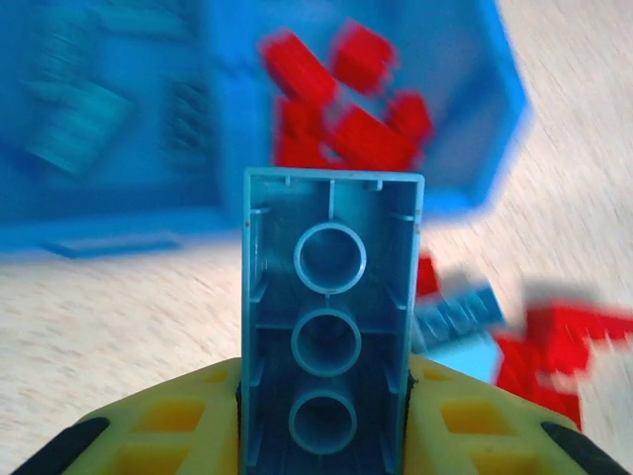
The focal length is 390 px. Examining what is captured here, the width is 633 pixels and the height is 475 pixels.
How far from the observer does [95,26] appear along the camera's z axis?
0.298 metres

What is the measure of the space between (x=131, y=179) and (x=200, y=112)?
0.235 feet

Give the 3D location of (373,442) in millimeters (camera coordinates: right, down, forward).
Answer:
(12, 43, 81)

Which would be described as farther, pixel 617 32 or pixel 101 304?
pixel 617 32

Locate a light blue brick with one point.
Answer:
(331, 327)

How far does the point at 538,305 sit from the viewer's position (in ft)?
0.916

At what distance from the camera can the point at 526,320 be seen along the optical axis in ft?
0.945

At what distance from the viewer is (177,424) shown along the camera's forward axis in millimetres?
68

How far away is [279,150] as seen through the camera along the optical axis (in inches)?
10.41

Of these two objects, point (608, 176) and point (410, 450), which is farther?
point (608, 176)

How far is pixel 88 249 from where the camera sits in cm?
22.3

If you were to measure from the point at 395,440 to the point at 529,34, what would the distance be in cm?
42.7

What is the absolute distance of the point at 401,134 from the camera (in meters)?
0.288

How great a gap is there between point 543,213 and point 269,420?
315 mm

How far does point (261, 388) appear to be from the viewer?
0.082 meters

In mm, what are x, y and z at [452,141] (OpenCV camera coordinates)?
(94, -66, 265)

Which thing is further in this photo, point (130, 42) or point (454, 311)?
point (130, 42)

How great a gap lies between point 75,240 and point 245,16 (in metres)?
0.149
